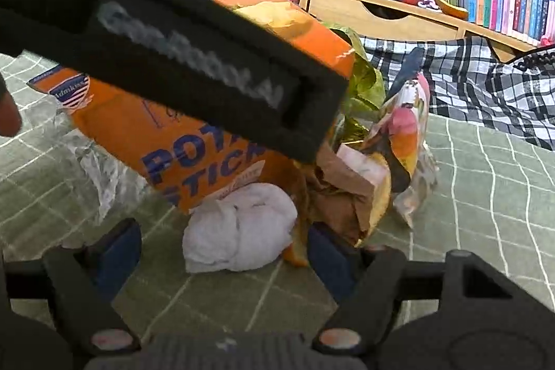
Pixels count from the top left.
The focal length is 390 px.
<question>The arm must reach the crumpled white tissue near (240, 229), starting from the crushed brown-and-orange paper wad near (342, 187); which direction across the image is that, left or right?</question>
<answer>left</answer>
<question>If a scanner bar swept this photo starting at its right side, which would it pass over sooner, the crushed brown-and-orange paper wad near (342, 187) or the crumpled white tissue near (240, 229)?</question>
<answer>the crushed brown-and-orange paper wad</answer>
